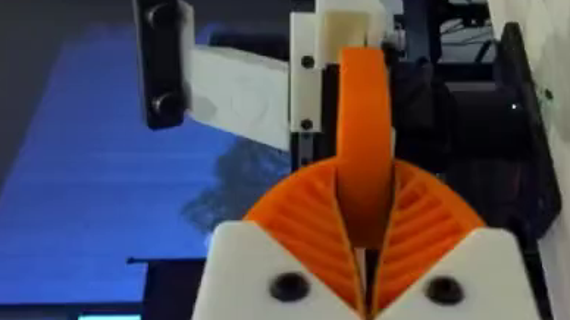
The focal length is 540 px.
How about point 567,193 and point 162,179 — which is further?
point 162,179

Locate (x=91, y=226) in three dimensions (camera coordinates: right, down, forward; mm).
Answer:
(-996, 347, 2980)

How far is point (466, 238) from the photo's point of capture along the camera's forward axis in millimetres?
150

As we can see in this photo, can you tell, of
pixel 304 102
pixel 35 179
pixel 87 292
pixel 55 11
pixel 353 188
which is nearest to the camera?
pixel 353 188

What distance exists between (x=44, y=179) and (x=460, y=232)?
3231 mm

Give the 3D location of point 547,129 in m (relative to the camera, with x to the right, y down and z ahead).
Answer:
(0.212, -0.024, 0.412)

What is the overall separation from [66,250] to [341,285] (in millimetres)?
3052

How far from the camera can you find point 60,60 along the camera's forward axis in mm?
3363

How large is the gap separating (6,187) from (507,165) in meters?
3.130

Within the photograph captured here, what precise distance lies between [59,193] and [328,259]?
123.96 inches

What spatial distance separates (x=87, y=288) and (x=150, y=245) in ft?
1.183

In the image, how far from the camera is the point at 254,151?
9.906ft

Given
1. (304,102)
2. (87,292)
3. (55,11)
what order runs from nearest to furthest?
(304,102)
(87,292)
(55,11)

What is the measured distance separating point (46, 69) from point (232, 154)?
1261mm

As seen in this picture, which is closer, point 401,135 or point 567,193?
point 567,193

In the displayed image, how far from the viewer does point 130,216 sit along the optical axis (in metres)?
2.976

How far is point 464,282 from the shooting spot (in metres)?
0.134

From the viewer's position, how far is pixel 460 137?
44.2 cm

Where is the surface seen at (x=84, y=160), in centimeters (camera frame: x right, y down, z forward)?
(-108.3, 0.0, 311.2)

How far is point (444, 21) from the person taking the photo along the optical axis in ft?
3.878

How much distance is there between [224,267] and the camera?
0.481 feet

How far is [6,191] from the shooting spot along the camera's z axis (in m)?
3.101
